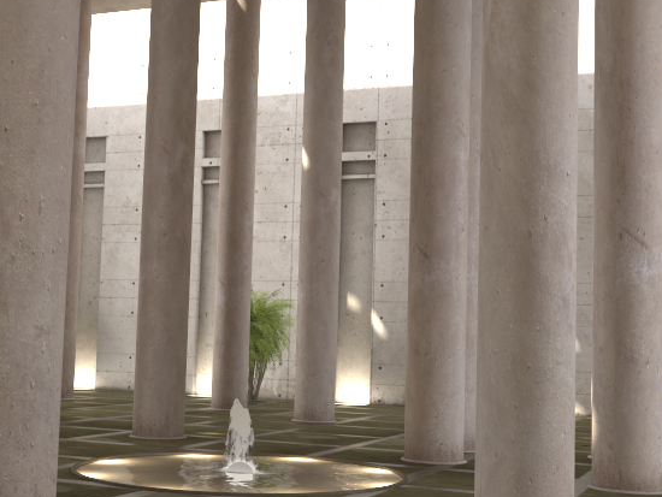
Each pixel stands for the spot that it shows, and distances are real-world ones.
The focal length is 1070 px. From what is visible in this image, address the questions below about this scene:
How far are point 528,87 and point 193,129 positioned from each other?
8941 millimetres

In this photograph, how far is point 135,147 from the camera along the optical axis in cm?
3064

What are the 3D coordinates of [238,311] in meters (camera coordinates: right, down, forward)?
(-2.03, 1.38, 23.40)

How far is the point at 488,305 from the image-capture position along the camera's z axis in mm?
8762

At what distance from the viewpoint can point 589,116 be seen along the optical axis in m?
26.1

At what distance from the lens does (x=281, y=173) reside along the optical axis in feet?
94.8

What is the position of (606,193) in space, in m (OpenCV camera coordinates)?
(3.14, -0.63, 12.33)

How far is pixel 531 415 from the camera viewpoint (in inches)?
334

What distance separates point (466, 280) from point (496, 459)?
6.19 meters

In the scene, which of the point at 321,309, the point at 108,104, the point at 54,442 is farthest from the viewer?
the point at 108,104

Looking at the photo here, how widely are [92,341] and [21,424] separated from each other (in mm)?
23994

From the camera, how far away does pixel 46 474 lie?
7490 millimetres

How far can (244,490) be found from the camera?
10981 mm

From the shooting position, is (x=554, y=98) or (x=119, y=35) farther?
(x=119, y=35)

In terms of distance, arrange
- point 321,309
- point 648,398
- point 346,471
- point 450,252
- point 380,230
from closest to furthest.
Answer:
point 648,398
point 346,471
point 450,252
point 321,309
point 380,230

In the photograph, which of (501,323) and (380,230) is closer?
(501,323)

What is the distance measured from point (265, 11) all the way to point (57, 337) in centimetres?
2327

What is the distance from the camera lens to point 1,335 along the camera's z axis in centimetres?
733

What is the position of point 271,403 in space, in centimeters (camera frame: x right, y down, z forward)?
(-147, 383, 2626)

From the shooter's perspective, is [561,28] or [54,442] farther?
[561,28]

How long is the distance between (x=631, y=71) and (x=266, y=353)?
611 inches

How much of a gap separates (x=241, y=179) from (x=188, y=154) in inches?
275

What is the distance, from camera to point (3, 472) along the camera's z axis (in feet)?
23.8
